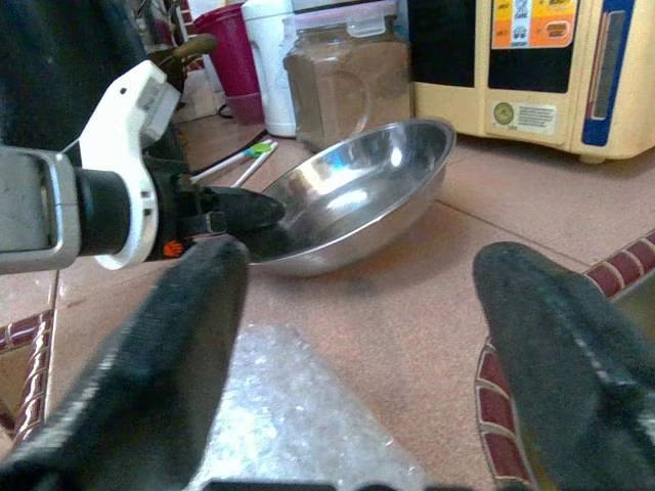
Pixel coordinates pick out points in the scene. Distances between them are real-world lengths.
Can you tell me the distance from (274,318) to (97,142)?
0.444 feet

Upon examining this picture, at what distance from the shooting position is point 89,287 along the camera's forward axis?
299 mm

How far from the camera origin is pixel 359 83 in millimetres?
399

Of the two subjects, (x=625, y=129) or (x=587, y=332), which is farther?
(x=625, y=129)

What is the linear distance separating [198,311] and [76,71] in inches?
13.85

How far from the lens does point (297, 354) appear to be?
147 millimetres

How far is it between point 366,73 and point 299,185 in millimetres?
155

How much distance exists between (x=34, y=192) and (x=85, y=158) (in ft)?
0.19

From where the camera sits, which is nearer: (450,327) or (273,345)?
(273,345)

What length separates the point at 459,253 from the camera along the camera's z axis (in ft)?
0.85

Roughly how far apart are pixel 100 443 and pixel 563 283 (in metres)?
0.08

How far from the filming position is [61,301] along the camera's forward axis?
289mm

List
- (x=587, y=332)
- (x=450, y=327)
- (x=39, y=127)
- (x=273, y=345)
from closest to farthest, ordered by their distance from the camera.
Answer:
(x=587, y=332)
(x=273, y=345)
(x=450, y=327)
(x=39, y=127)

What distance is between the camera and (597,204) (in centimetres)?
28.6

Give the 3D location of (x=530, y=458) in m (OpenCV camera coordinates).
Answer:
(0.078, 0.083, 0.154)

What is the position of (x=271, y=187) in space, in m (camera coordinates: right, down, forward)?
(-0.042, -0.042, 0.318)

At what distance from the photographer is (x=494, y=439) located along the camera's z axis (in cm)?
15.1

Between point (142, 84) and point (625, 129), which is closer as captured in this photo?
point (142, 84)

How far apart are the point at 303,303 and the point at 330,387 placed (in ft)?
0.35

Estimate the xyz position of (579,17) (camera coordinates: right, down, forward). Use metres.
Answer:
(0.175, -0.154, 0.278)

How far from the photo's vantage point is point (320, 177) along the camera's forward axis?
322 millimetres

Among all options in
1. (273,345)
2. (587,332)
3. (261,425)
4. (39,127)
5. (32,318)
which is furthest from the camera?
(39,127)

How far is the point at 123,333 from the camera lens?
6.2 cm
